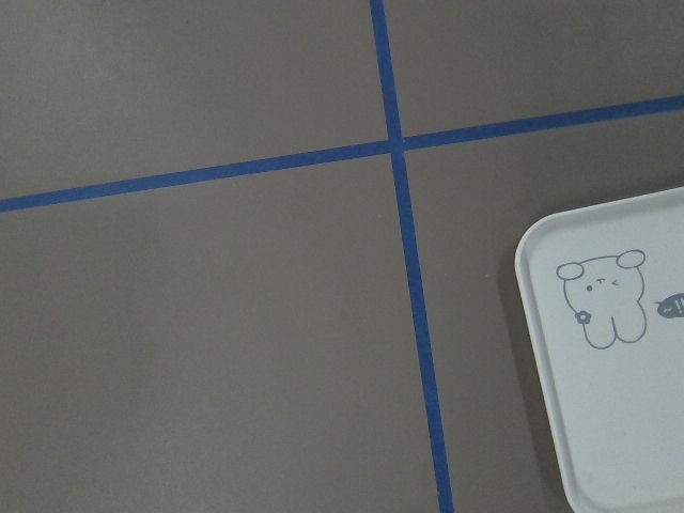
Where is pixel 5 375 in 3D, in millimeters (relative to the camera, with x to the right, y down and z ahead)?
(-266, 92, 390)

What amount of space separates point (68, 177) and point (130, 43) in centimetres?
11.4

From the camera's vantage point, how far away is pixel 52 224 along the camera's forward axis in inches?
15.23

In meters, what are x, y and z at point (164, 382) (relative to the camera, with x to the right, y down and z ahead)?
(-0.135, 0.093, 0.377)

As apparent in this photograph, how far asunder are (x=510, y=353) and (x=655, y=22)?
251mm

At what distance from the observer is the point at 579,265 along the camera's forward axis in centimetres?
34.5

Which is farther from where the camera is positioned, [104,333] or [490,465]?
[104,333]

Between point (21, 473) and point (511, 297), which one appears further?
point (21, 473)

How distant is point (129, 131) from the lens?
0.381 metres

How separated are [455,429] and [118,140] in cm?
33.2

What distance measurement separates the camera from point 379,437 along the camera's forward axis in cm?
36.1

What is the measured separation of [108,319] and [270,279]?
0.131 metres

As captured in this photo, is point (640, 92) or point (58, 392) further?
point (58, 392)

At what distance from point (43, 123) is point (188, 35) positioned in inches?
5.28

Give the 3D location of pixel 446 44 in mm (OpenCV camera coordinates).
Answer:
(74, -155, 357)

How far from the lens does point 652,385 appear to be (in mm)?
340

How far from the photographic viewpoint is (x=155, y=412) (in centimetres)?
37.8

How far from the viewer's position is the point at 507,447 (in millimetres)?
351

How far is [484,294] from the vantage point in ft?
1.160

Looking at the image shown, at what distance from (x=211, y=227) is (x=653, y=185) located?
317 millimetres

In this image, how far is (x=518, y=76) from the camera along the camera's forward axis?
35.2cm
